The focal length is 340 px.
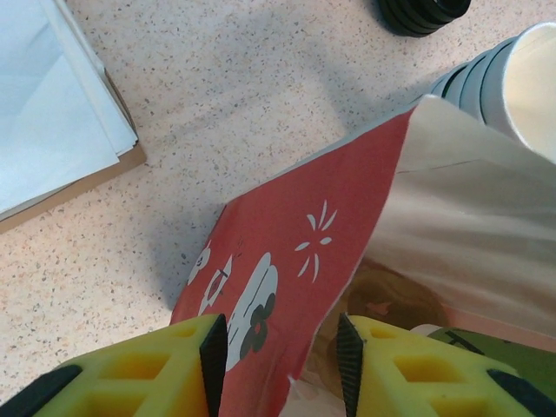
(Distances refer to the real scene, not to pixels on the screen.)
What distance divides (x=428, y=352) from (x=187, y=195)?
26.5 cm

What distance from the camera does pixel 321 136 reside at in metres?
0.344

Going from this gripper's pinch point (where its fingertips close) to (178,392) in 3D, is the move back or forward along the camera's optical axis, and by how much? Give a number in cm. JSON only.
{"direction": "back", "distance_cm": 3.8}

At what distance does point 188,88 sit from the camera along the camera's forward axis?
0.310 meters

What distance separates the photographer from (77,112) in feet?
0.746

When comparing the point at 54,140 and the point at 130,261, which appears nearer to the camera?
the point at 54,140

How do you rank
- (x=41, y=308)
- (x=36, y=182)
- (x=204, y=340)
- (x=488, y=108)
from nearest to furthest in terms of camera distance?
1. (x=204, y=340)
2. (x=488, y=108)
3. (x=36, y=182)
4. (x=41, y=308)

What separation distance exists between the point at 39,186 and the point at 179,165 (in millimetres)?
111

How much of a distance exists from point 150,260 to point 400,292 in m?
0.210

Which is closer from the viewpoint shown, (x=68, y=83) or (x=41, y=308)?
(x=68, y=83)

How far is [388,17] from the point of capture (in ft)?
1.169

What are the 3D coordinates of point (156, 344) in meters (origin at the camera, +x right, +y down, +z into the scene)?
(-0.026, 0.029, 0.071)

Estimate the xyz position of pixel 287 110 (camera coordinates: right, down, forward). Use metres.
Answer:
(0.010, -0.097, 0.336)

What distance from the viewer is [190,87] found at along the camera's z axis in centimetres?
31.0

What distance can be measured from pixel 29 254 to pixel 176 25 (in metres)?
0.235

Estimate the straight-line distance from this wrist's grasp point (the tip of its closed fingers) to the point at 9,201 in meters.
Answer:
0.215

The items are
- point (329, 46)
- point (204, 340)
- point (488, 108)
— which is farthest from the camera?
point (329, 46)

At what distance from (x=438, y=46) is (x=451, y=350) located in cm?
41.9

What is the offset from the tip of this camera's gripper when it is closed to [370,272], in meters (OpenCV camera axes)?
(0.074, 0.018, 0.181)

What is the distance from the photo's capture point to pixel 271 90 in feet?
1.090

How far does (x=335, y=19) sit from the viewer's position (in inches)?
14.03

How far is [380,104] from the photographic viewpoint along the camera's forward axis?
0.366 m

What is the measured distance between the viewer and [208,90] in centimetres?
31.5

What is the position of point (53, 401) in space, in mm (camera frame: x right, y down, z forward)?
(-35, 30, 53)

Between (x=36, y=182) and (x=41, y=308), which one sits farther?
(x=41, y=308)

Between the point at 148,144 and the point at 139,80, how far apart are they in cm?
5.8

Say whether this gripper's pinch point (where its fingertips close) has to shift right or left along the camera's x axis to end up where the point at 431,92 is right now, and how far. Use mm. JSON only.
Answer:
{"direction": "right", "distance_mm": 115}
